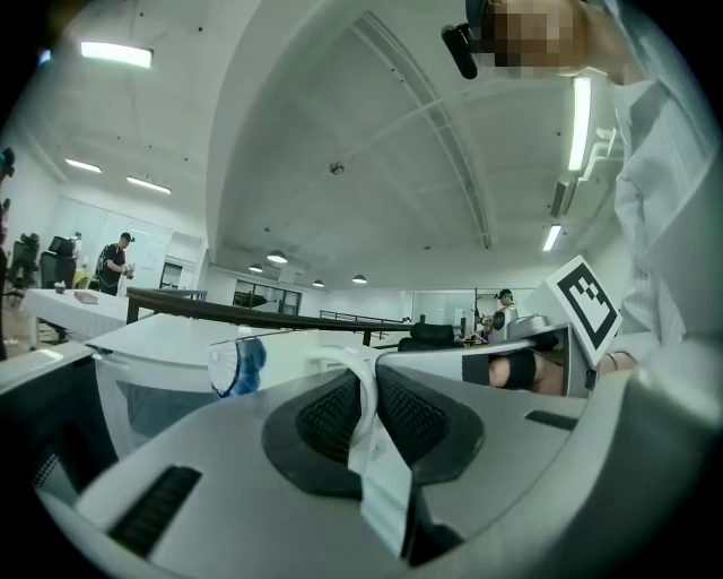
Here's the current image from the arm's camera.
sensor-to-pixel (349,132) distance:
1.92 meters.
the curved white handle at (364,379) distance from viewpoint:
0.10 meters.
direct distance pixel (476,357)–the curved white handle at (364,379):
0.07 meters.
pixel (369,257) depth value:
5.70 meters.
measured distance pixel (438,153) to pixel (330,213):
2.61 meters.
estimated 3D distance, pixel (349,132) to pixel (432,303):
5.23 meters.
